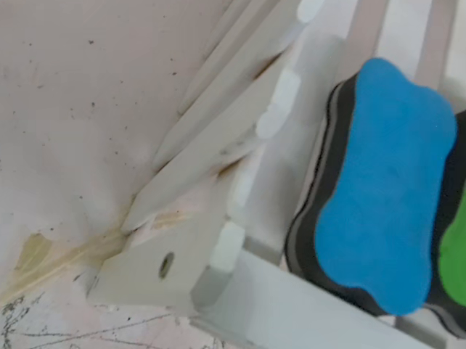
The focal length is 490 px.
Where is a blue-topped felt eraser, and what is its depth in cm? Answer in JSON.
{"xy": [364, 223], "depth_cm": 13.7}
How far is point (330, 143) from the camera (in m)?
0.146
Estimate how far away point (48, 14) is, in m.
0.278
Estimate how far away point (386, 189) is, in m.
0.144
